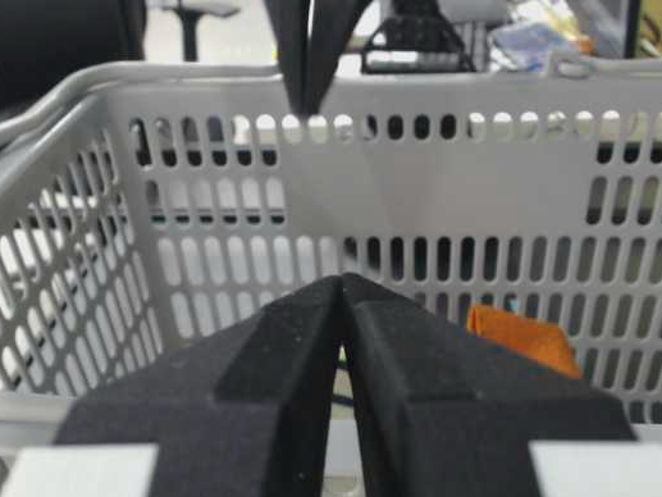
Report the depth value at the surface at (263,241). I need it in centimetres. Digits only.
45.7
Where along the depth axis is the surface at (295,186), counting from the camera in centimetres? Digits only.
43.1
Work out how far the surface at (415,121) is from the camera's viewpoint. I need it in centimetres. Digits only.
42.3
Could you estimate how far the surface at (266,264) is from the camera in centimetres? Digits only.
46.2
the depth at the surface at (343,252) in centimetres? Digits only.
45.6
If I'm looking through this camera, how far away is the surface at (263,256) in centimetres? Digits only.
46.1
